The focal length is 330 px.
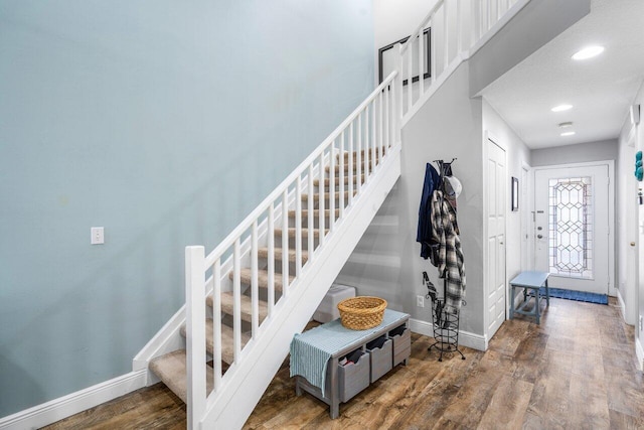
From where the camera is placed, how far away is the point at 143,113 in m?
2.42

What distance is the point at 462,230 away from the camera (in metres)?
3.09

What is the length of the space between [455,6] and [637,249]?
330 cm

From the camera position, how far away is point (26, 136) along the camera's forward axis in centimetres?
194

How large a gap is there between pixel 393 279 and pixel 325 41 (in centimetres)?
292

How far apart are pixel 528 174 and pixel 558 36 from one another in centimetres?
351

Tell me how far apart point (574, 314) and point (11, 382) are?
5175 millimetres

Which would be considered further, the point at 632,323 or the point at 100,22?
the point at 632,323

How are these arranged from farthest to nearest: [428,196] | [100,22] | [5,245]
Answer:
[428,196], [100,22], [5,245]

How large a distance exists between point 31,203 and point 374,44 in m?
4.51

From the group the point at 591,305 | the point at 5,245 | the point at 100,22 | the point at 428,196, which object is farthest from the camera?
the point at 591,305

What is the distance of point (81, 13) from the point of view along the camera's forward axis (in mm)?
2133

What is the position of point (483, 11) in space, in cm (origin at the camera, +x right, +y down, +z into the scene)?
(147, -185, 301)

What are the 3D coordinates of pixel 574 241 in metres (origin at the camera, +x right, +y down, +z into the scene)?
(3.71, 0.39, 4.86)

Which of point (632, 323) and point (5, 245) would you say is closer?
point (5, 245)

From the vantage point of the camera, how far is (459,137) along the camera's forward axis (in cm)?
307

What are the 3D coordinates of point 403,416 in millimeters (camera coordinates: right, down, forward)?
(500, 1243, 2039)

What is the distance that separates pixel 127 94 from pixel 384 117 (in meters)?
2.47

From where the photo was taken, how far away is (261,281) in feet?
7.96

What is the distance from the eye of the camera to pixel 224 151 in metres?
2.93

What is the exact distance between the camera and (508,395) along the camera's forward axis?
7.39 feet

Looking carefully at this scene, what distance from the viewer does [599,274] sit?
4.68 meters

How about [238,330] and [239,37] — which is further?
[239,37]
